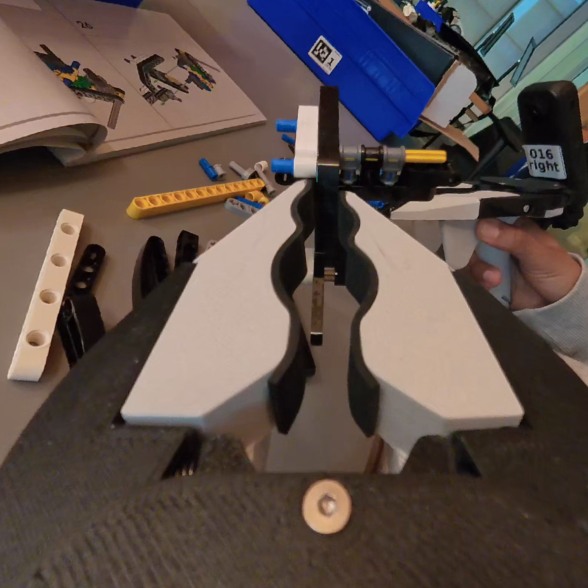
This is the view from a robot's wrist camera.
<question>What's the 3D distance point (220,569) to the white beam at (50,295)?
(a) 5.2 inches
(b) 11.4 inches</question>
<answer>a</answer>
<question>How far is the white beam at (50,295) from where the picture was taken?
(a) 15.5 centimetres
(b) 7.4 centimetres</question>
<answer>a</answer>
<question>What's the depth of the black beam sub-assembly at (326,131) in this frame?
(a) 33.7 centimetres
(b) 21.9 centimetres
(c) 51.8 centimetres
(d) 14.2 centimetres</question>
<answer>d</answer>
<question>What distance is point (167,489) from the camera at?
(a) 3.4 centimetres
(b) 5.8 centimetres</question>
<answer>b</answer>
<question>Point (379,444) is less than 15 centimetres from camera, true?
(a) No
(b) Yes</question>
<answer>a</answer>
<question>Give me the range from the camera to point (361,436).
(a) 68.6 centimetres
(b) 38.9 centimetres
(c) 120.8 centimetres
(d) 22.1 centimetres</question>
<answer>d</answer>
